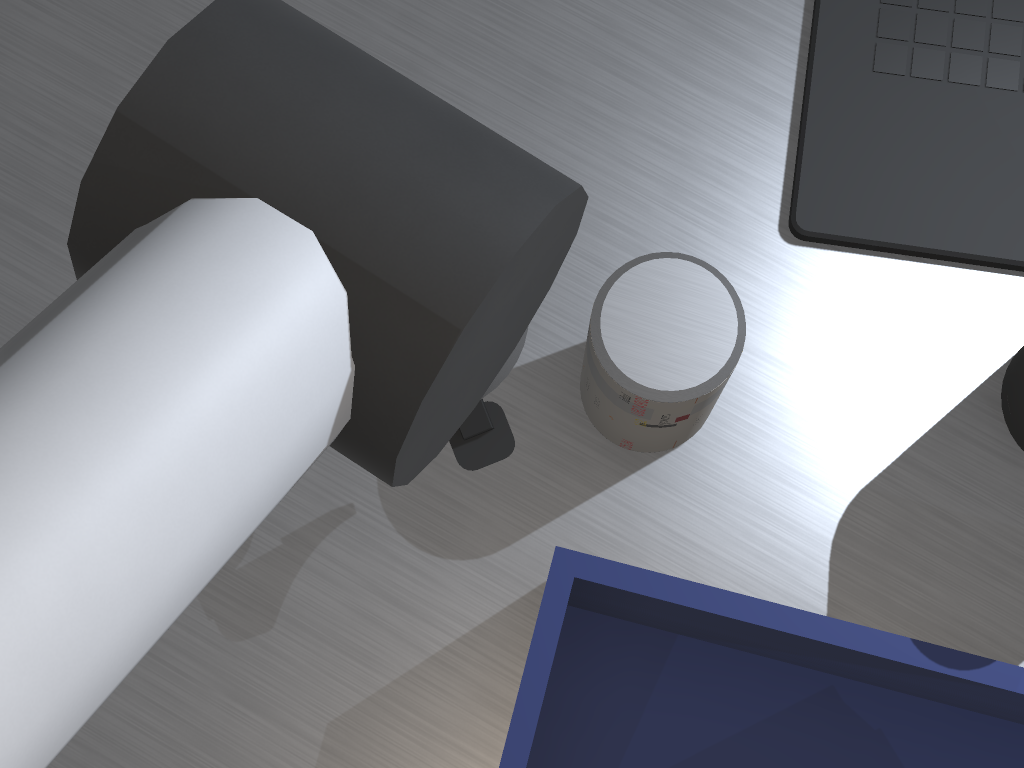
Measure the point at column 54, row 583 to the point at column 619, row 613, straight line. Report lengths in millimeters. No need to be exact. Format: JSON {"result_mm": 435}
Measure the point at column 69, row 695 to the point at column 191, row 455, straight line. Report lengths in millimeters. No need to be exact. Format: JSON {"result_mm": 62}
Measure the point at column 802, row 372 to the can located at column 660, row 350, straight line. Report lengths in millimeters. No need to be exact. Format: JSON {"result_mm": 148}
